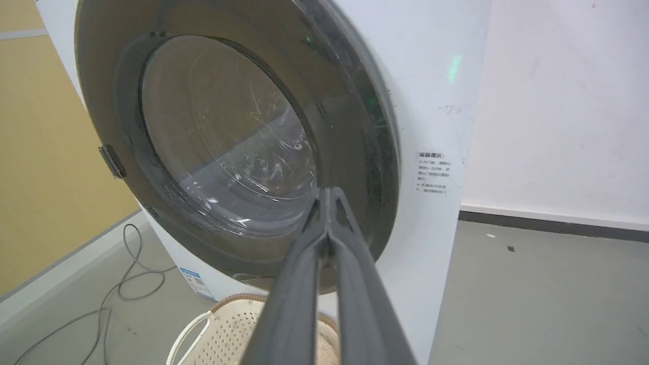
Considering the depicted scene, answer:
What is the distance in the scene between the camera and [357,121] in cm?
22.2

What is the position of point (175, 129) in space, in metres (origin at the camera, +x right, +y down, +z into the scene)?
(-0.242, -0.085, 0.402)

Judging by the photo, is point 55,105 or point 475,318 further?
point 55,105

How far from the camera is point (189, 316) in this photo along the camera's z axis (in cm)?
68.4

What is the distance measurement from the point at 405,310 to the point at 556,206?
0.658 metres

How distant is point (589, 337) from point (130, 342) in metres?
1.107

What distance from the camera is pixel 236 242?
1.437ft

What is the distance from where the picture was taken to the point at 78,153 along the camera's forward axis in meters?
0.849

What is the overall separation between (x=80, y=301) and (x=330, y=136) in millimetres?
1058

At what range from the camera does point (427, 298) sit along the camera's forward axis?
35.9 cm

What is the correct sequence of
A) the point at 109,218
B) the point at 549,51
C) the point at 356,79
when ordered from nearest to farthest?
the point at 356,79, the point at 549,51, the point at 109,218

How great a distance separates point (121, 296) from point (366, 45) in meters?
1.011

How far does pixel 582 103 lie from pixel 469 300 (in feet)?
1.838

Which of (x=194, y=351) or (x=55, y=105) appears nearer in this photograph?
(x=194, y=351)

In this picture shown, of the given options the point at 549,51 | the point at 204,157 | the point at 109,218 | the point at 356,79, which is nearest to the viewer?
the point at 356,79

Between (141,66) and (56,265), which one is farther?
(56,265)

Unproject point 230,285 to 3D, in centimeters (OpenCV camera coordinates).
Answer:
(-21.5, 24.5, 57.7)

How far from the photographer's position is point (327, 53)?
0.202 m

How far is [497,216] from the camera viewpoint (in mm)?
790

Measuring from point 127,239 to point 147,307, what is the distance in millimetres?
453

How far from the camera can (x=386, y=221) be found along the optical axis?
10.34 inches

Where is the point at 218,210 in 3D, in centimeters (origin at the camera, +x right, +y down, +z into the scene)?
(-19.3, 5.5, 45.9)

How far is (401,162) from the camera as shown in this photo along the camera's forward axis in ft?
0.869
